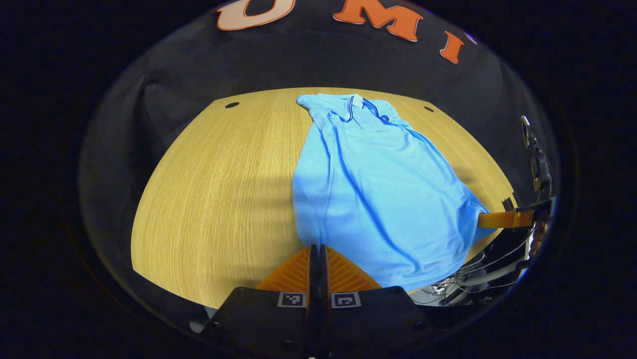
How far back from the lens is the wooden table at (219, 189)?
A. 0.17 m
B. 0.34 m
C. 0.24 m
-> C
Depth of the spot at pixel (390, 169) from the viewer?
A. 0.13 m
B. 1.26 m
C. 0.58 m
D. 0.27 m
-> D
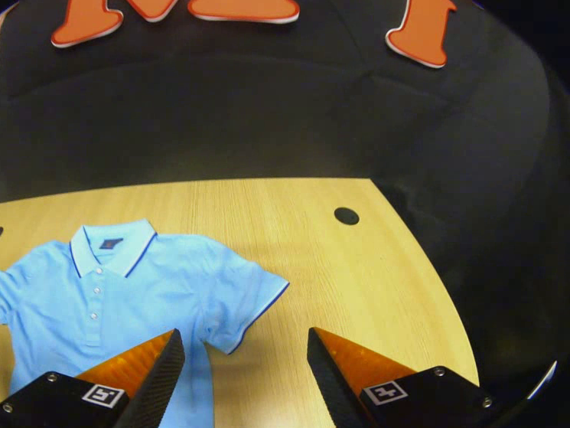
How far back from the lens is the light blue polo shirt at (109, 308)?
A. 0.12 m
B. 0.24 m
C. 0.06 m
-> B
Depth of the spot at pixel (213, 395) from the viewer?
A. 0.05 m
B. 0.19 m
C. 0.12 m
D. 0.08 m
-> B
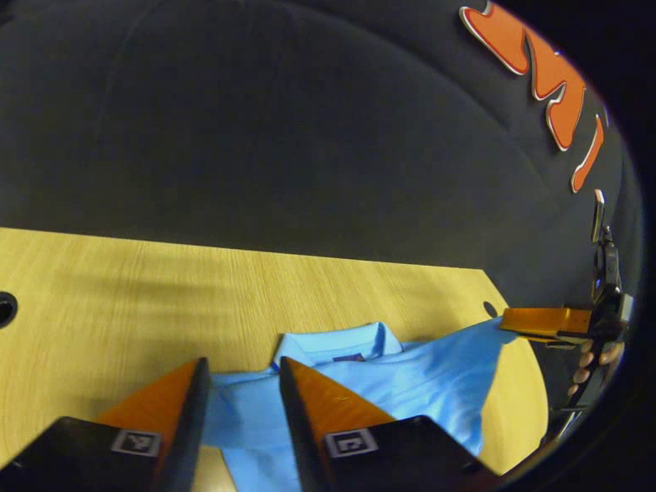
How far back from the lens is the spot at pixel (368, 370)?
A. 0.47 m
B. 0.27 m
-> B
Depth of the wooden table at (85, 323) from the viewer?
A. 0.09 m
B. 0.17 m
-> B
